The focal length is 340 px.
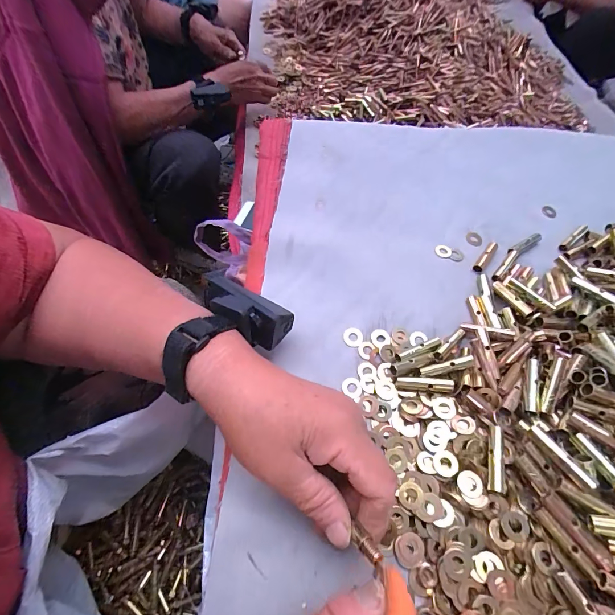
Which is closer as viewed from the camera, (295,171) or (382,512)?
(382,512)

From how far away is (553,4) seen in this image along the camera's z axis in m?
1.28

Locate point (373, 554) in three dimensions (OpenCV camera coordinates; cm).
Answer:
(3.5, 13.1, 18.2)

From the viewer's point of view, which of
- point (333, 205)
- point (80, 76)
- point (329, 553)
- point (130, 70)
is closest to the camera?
point (329, 553)

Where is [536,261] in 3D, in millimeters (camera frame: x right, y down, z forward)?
(245, -50, 367)

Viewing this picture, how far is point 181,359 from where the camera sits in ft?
0.70

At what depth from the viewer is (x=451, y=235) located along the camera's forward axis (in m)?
0.36

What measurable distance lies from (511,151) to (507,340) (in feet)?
0.88

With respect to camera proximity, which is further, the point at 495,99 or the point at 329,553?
the point at 495,99

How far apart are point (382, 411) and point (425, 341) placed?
0.07 meters

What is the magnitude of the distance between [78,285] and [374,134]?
35.9 centimetres

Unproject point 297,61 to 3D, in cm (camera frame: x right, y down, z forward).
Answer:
(-2.5, -62.6, 87.0)

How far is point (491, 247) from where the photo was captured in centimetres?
35.3

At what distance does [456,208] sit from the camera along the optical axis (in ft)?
1.24

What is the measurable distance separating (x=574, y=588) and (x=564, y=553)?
17 millimetres

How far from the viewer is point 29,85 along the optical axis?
57.0cm

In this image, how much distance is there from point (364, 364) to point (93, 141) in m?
0.64

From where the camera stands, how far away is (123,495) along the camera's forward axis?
40.5 cm

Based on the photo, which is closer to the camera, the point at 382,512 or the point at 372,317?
the point at 382,512

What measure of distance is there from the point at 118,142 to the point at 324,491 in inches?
26.62

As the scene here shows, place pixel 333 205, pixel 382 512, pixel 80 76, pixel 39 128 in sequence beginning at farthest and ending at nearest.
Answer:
pixel 39 128 > pixel 80 76 > pixel 333 205 > pixel 382 512

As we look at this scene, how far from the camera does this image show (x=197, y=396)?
0.679 ft

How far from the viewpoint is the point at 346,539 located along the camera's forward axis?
0.19 m
